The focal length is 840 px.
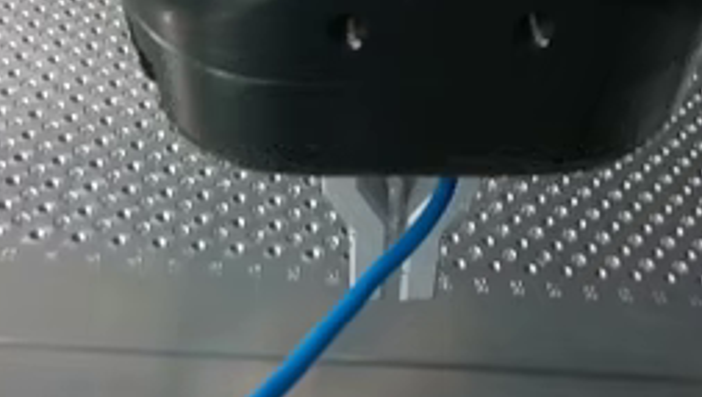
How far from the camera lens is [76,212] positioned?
0.436 m

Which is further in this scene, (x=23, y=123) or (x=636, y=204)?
(x=636, y=204)

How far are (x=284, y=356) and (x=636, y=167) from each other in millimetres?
286

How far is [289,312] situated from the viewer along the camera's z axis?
40.7 centimetres

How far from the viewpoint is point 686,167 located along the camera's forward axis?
55.9cm

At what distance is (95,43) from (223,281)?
9.09 inches

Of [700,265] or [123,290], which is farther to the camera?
[700,265]

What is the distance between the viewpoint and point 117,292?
0.399 metres

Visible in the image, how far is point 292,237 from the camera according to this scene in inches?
17.70

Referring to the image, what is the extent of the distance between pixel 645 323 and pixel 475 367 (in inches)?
4.10

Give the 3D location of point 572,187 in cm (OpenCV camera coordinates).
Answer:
(13.6, -0.7, 52.3)

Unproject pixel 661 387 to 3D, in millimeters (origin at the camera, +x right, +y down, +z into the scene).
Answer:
(150, 92, 410)

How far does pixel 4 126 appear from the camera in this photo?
48.0cm

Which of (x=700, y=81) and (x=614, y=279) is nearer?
(x=614, y=279)

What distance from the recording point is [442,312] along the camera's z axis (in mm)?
424

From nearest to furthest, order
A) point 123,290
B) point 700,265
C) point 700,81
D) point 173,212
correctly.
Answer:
1. point 123,290
2. point 173,212
3. point 700,265
4. point 700,81

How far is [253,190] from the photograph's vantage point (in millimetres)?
475

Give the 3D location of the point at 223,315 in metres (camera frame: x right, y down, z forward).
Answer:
(-0.061, 0.056, 0.399)

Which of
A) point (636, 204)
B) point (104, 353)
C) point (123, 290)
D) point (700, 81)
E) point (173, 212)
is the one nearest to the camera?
point (104, 353)

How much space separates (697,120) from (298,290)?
1.131ft

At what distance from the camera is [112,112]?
0.506m

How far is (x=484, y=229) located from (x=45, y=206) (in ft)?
0.782

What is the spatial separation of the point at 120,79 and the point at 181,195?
11.8 cm
